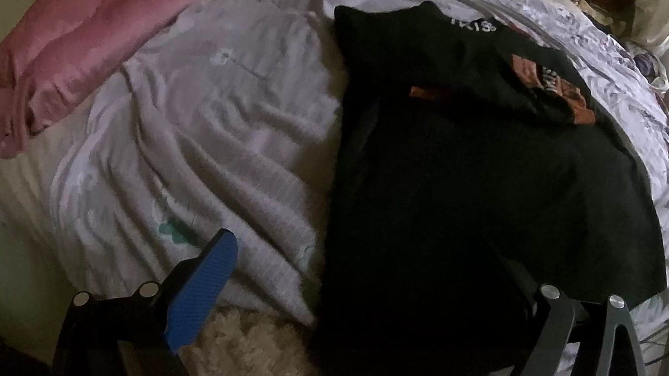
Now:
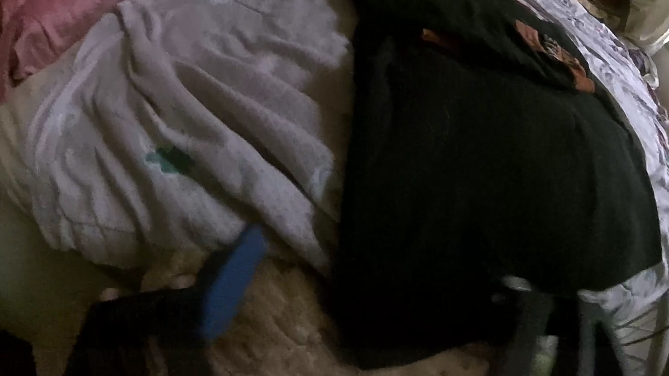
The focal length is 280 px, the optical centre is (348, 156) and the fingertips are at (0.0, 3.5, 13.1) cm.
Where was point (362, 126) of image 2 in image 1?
[342, 204]
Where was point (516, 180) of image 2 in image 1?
[496, 240]
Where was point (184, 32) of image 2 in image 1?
[186, 98]
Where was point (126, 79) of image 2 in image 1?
[136, 146]
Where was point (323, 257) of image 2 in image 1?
[311, 317]
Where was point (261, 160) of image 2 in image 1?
[255, 237]
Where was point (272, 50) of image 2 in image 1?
[265, 121]
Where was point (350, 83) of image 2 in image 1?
[336, 155]
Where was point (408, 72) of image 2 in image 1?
[391, 139]
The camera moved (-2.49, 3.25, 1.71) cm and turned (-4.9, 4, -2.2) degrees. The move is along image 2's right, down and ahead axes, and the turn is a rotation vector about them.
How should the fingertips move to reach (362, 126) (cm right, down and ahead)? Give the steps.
Match in image 1: (342, 204)
Lens distortion: small
With the camera's turn undone = (342, 204) rotated by (4.9, -4, 2.2) degrees = (321, 179)
Shift in y = 179 - 126 = 53 px
Pixels from centre = 179 - 156 = 23 px
Depth = (focal length × move down - pixels from centre × move ahead) / shift = (280 × 3.25 - 23 × 1.71) / 53 = (910 - 39.33) / 53 = 870.67 / 53 = 16.4 cm
Right of the camera = (x - centre x) × depth / focal length = (362 - 348) × 16.4 / 280 = 0.8 cm
Down from the camera = (y - centre y) × depth / focal length = (126 - 156) × 16.4 / 280 = -1.8 cm
From the fingertips = (right, down, depth) - fingertips = (0.8, -1.8, 16.4) - (0.0, 3.5, 13.1) = (0.8, -5.3, 3.3) cm
Would the fingertips close on that exact spot? no
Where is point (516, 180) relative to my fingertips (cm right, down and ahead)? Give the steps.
Match in image 1: (496, 240)
Lens distortion: too large to triangulate
Estimated depth ≈ 17.3 cm
Right of the camera ≈ 12.1 cm
Down from the camera ≈ 1.8 cm
From the fingertips = (right, down, depth) - fingertips = (12.1, 1.8, 17.3) - (0.0, 3.5, 13.1) = (12.1, -1.7, 4.2) cm
Would the fingertips close on that exact spot? no
